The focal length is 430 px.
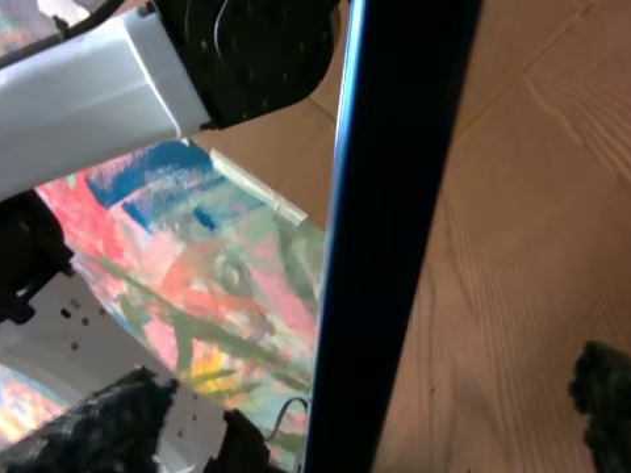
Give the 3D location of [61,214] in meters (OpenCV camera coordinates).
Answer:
(-0.584, -0.050, 1.032)

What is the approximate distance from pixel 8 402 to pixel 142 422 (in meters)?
1.665

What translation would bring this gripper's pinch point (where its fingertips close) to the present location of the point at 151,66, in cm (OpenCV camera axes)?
(-7.4, -10.4, 8.4)

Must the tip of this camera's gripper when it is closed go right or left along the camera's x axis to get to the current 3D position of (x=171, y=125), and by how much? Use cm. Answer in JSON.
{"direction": "left", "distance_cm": 7.0}

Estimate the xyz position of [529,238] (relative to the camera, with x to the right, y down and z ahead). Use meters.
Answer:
(0.222, 0.002, 0.424)

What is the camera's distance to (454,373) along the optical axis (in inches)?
16.03

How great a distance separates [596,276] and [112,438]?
36.4 cm

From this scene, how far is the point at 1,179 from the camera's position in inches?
8.64

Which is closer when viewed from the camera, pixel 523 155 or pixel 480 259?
pixel 480 259

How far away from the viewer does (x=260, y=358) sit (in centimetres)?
119.4

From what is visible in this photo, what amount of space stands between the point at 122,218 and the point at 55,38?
2.900 ft

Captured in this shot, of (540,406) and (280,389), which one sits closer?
(540,406)

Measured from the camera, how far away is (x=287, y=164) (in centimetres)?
84.3

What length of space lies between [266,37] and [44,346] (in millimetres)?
252

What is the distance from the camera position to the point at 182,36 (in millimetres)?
171

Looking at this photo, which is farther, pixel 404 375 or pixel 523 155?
pixel 523 155

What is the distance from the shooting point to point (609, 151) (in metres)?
0.395

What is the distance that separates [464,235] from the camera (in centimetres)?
53.5

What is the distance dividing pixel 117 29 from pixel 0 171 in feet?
0.322

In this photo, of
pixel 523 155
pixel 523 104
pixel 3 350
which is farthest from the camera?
pixel 523 104

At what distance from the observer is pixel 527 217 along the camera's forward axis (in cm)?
44.5

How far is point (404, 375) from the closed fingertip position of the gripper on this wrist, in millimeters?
412

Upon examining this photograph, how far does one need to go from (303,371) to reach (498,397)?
0.905 metres

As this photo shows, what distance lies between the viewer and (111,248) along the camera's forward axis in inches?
41.99

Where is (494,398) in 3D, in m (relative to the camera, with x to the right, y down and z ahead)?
(0.152, 0.137, 0.347)

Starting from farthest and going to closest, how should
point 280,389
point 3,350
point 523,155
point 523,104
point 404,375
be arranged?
point 280,389
point 523,104
point 523,155
point 404,375
point 3,350

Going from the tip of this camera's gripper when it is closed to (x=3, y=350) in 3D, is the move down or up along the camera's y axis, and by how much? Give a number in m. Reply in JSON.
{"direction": "down", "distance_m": 0.035}
